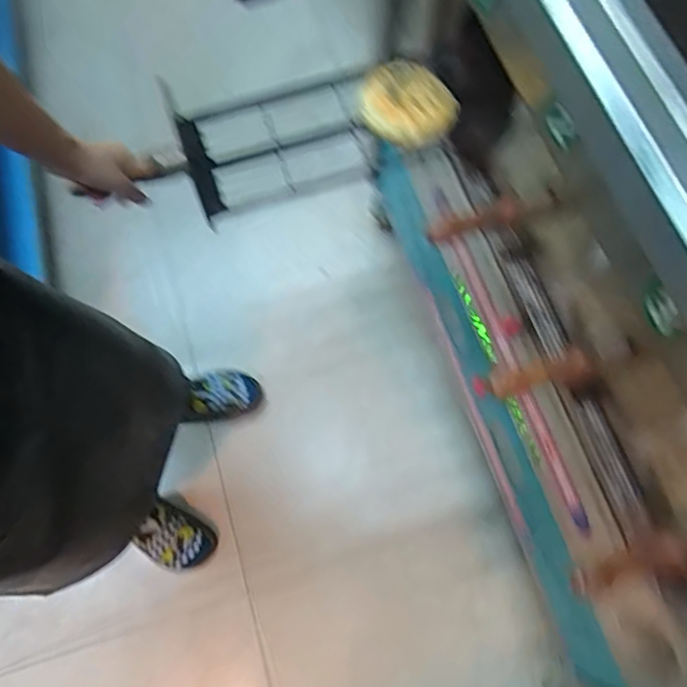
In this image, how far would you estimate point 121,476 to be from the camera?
802 millimetres

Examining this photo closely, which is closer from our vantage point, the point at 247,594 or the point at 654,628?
the point at 654,628

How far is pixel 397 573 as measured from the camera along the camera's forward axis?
1.20 m

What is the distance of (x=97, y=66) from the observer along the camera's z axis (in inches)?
76.48

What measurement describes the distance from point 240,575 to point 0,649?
1.656 feet

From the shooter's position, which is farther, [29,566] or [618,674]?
[618,674]

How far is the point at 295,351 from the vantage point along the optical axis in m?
1.43

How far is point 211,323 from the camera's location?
143.8cm

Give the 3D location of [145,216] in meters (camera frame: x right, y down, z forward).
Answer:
(-0.516, -0.332, 1.451)

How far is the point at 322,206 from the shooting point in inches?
57.93

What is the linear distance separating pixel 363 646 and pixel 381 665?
48 millimetres

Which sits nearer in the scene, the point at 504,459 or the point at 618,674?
the point at 618,674

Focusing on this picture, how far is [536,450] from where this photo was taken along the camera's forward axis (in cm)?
85.3

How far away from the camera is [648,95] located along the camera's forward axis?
45.3cm

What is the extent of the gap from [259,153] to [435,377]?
0.71 metres

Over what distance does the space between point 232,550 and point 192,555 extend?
0.332 feet

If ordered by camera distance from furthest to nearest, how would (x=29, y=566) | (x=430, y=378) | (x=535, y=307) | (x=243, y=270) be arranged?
(x=243, y=270)
(x=430, y=378)
(x=535, y=307)
(x=29, y=566)

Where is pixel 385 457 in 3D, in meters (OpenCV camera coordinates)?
(0.099, 0.267, 1.304)

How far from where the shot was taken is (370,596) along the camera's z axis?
119.0 cm

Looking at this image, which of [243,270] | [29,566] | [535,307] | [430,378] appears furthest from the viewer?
[243,270]

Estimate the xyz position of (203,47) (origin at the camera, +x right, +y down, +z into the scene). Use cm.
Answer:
(-47.0, -99.4, 186.8)

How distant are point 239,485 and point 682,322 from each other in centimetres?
104.6

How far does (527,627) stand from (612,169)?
96.6 centimetres
